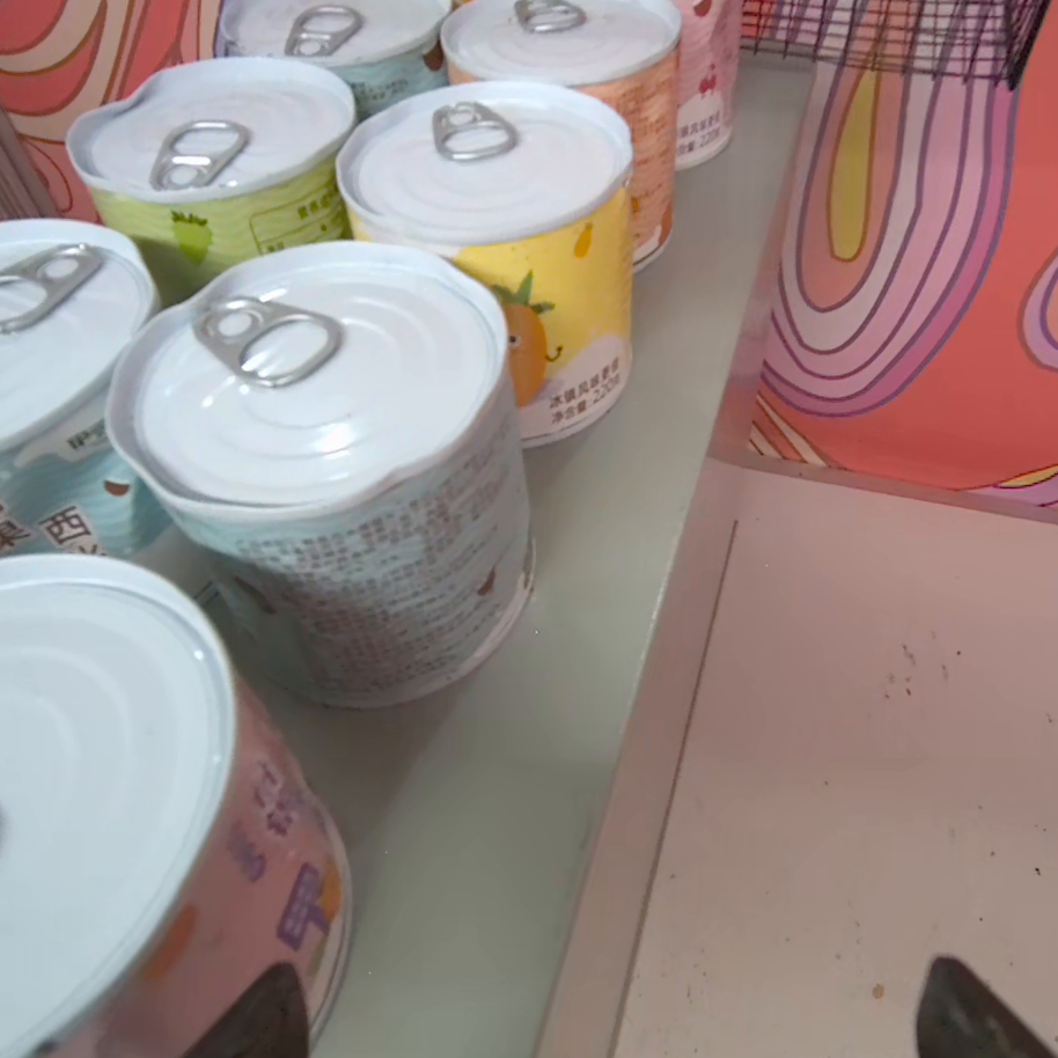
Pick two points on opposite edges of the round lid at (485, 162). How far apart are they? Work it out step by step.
True span ≈ 7.4 cm
Edges: (340, 188), (628, 137)
Span in the image = √((628 − 340)² + (188 − 137)²) = 292 px
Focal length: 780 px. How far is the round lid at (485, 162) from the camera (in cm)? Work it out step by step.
Depth = focal length × true span / span in the image = 780 × 7.4 / 292 = 19.8 cm
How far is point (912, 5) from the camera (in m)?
0.473
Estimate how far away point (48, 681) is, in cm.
11.0
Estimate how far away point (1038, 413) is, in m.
0.638
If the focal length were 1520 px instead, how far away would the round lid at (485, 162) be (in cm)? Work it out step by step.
Depth = focal length × true span / span in the image = 1520 × 7.4 / 292 = 38.5 cm
